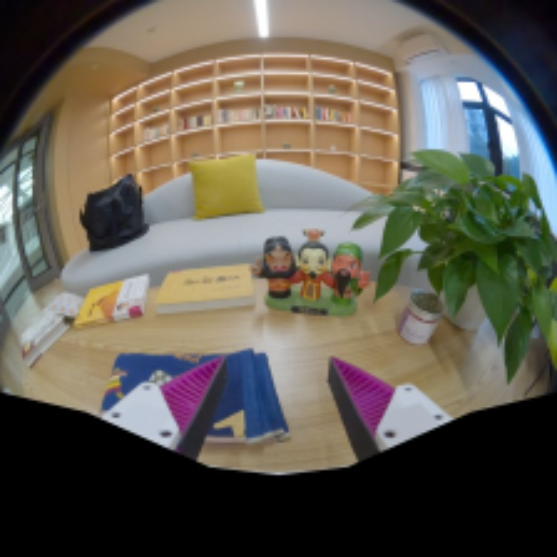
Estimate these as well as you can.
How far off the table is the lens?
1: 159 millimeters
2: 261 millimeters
2
